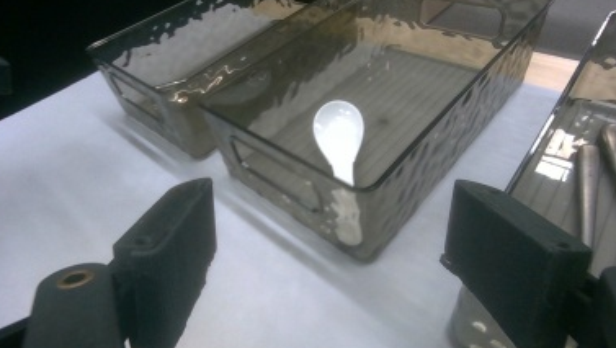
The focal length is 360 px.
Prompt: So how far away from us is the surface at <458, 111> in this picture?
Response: 22.7 centimetres

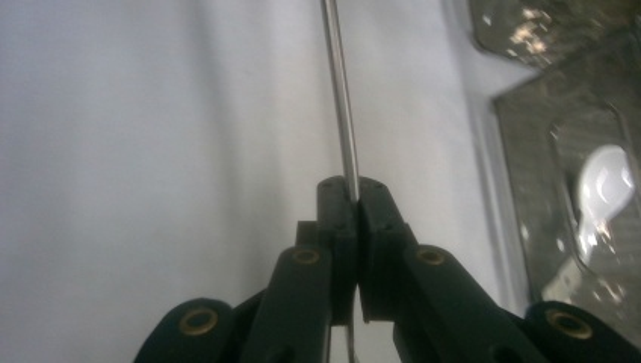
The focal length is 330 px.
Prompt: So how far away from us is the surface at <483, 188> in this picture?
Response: 19.3 centimetres

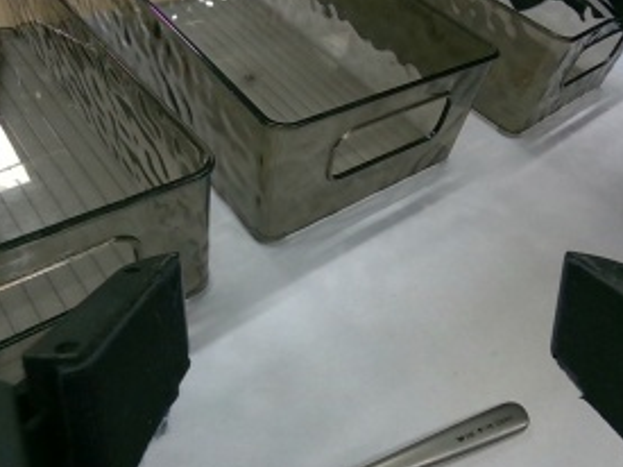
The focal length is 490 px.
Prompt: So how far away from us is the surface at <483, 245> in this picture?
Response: 27.6 centimetres

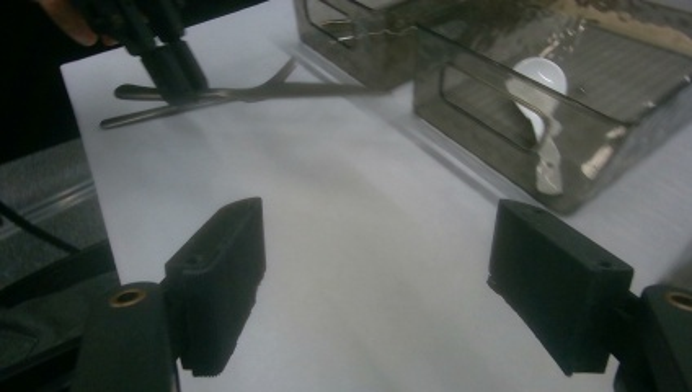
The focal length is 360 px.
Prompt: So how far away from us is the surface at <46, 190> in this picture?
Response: 123.6 centimetres

